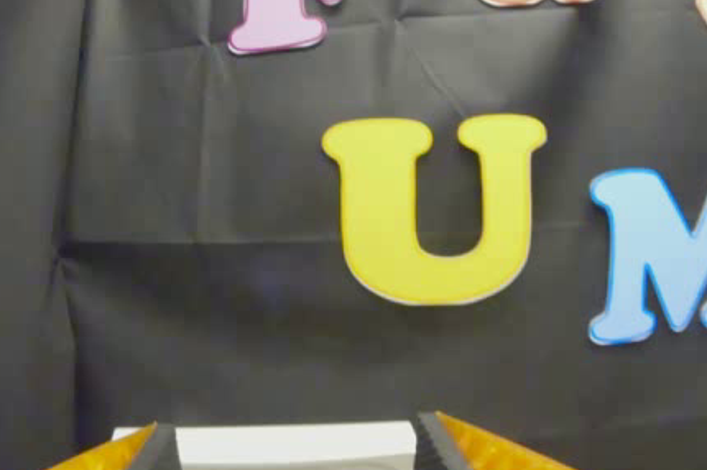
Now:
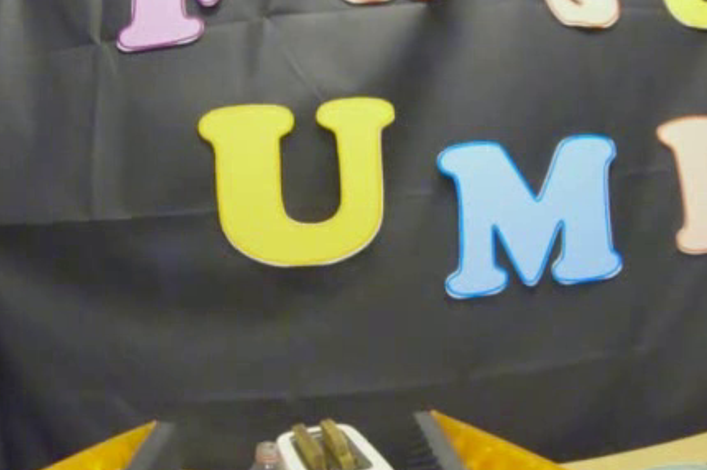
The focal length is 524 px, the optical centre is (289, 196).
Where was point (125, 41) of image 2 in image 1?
[238, 43]
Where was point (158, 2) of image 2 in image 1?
[274, 0]
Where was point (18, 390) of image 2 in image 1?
[102, 424]
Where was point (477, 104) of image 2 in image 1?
[632, 125]
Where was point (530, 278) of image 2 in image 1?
[678, 323]
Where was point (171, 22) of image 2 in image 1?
[290, 22]
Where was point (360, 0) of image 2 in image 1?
[503, 3]
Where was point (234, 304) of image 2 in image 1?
[350, 343]
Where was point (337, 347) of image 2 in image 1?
[465, 396]
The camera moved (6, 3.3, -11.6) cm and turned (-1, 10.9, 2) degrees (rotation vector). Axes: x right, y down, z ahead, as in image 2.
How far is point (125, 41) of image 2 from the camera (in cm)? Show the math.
Same point in image 1: (238, 43)
Lens distortion: too large to triangulate
Depth by eye ≈ 104.9 cm
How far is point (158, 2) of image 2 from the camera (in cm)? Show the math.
Same point in image 1: (274, 0)
Lens distortion: too large to triangulate
Depth by eye ≈ 105.2 cm
